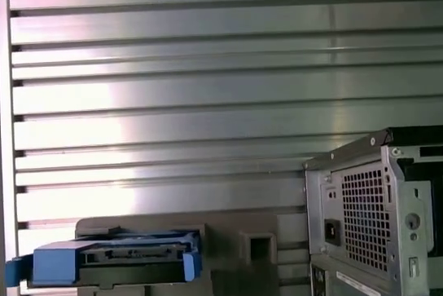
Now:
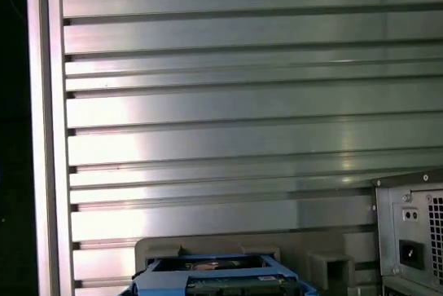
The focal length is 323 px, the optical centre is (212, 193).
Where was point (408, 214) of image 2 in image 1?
[330, 194]
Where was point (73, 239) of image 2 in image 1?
[19, 219]
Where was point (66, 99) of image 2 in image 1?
[13, 87]
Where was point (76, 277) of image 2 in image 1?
[21, 255]
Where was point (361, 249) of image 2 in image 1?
[294, 229]
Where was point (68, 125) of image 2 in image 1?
[15, 112]
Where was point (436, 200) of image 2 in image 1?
[345, 178]
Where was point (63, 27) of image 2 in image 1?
[10, 18]
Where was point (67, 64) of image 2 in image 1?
[14, 54]
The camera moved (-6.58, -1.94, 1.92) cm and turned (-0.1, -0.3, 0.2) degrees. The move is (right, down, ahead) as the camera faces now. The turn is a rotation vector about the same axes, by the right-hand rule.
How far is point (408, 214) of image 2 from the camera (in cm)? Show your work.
Same point in image 1: (330, 194)
Lens distortion: small
With the camera's turn undone = (330, 194) rotated by (0.1, 0.3, -0.2) degrees = (332, 193)
Disparity in x = 332 - 408 = -76 px
Pixels from centre = 332 - 212 = 120 px
Depth = (focal length * move right - pixels from centre * move ahead) / disparity = (323 * (-6.58) - 120 * 1.92) / (-76) = (-2125.34 - 230.4) / (-76) = -2355.74 / (-76) = 31.0 cm
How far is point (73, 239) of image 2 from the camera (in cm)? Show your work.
Same point in image 1: (19, 219)
Lens distortion: small
With the camera's turn undone = (19, 219) rotated by (0.1, 0.3, -0.2) degrees = (21, 219)
Disparity in x = 21 - 73 = -52 px
Pixels from centre = 21 - 212 = -191 px
Depth = (focal length * move right - pixels from centre * move ahead) / disparity = (323 * (-6.58) - (-191) * 1.92) / (-52) = (-2125.34 - (-366.72)) / (-52) = -1758.62 / (-52) = 33.8 cm
